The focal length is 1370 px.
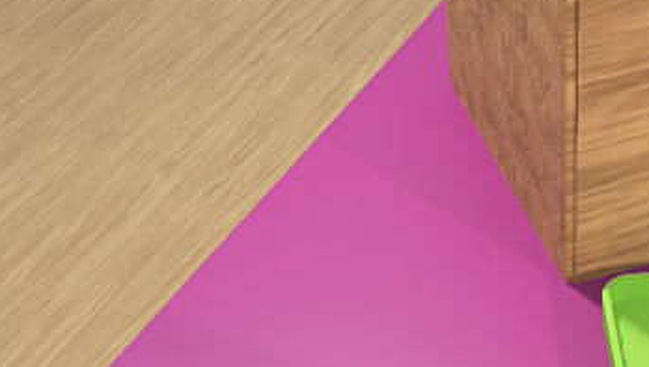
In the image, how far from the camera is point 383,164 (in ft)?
4.445

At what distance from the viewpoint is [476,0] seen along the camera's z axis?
1264 millimetres

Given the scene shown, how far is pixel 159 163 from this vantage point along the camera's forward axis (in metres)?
2.450

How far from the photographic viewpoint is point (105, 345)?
2121mm

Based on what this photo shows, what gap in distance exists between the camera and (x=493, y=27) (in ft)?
4.034
